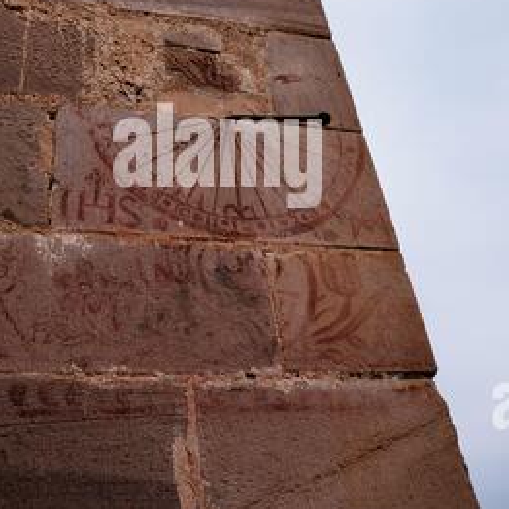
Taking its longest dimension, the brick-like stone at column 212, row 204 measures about 82 cm.
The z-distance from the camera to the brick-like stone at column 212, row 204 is 234 cm.
